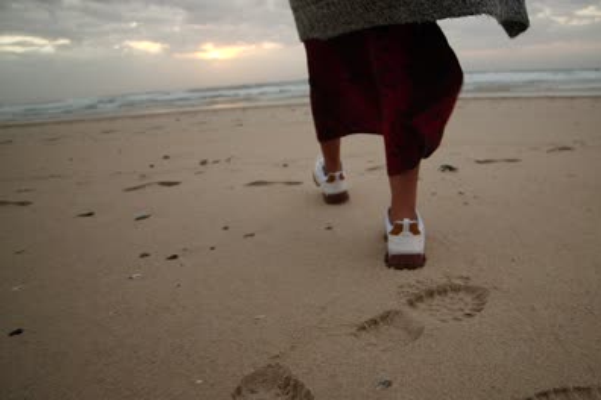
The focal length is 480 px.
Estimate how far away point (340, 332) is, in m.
0.93
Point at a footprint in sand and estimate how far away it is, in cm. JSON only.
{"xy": [446, 299], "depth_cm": 103.5}
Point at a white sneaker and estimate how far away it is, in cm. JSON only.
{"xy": [405, 243], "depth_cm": 113.7}
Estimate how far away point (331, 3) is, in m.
1.02
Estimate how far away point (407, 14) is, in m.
0.94
